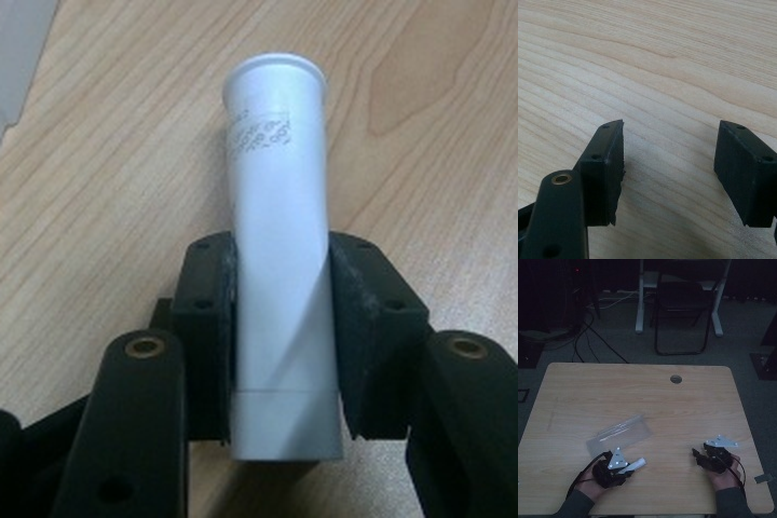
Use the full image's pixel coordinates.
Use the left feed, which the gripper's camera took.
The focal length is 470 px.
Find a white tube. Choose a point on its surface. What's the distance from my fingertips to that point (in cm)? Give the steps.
Where the fingertips would meet: pixel (275, 290), depth ≈ 11.4 cm
White tube: pixel (279, 259), depth ≈ 8.8 cm
Ahead = object depth - fingertip depth = 8.8 - 11.4 = -2.6 cm
Right of the fingertips ≈ -0.1 cm
Down from the fingertips ≈ -0.7 cm
Distance = √(ahead² + right² + down²) = √((-2.6)² + (-0.1)² + (-0.7)²) = 2.7 cm
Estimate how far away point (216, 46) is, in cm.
14.7
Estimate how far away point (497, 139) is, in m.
0.132
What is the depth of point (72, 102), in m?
0.138
